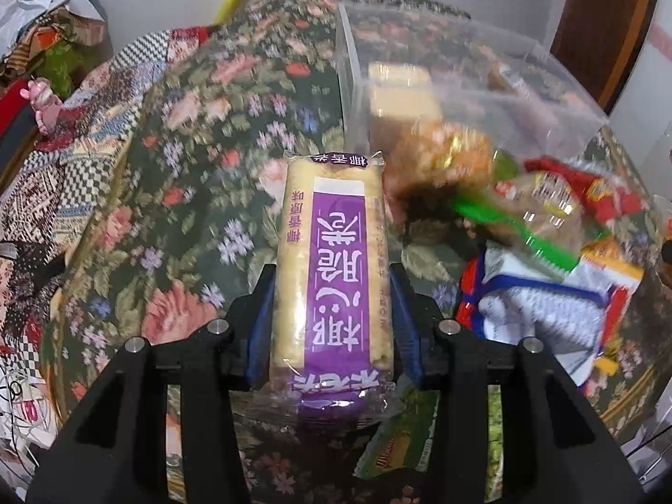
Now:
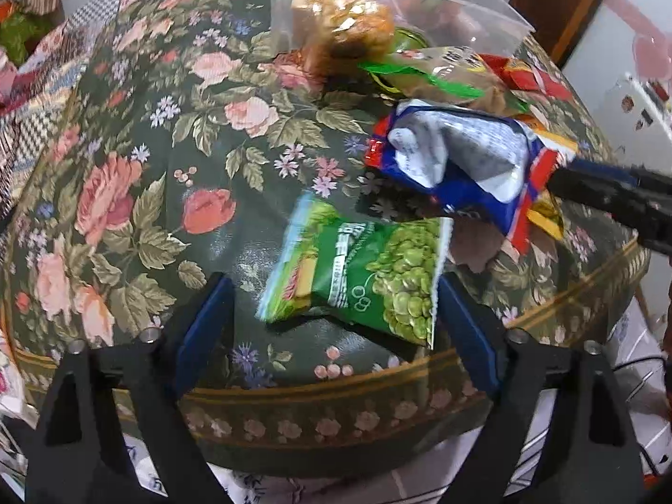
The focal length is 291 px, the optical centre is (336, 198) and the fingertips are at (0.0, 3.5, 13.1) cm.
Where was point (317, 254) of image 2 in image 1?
[411, 434]
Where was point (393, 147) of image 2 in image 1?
[482, 315]
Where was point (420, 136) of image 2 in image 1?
[511, 312]
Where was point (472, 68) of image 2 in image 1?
[562, 210]
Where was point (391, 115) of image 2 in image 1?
[479, 264]
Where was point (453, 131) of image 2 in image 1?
[545, 324]
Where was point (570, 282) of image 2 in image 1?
[611, 403]
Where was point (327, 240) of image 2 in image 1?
[420, 421]
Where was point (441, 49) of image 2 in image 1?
[532, 180]
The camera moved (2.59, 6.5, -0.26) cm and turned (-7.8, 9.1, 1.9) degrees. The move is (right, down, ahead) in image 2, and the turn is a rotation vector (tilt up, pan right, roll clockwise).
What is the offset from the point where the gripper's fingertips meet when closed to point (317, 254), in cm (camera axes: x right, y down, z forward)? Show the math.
In image 1: (411, 434)
Lens distortion: too large to triangulate
Depth by eye ≈ 10.9 cm
Right of the camera = (x - centre x) · depth / focal length = (317 - 336) · 10.9 / 291 = -0.7 cm
Down from the camera = (y - centre y) · depth / focal length = (254 - 198) · 10.9 / 291 = 2.1 cm
Offset = (right, down, depth) - fingertips = (-0.7, 2.1, 10.9) - (0.0, 3.5, 13.1) = (-0.7, -1.4, -2.2) cm
Between the fingers? no
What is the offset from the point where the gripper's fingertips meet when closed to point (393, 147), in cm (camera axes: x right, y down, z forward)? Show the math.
In image 1: (482, 315)
Lens distortion: too large to triangulate
Depth by eye ≈ 13.1 cm
Right of the camera = (x - centre x) · depth / focal length = (393 - 336) · 13.1 / 291 = 2.6 cm
Down from the camera = (y - centre y) · depth / focal length = (147 - 198) · 13.1 / 291 = -2.3 cm
Offset = (right, down, depth) - fingertips = (2.6, -2.3, 13.1) - (0.0, 3.5, 13.1) = (2.6, -5.8, 0.0) cm
Between the fingers? no
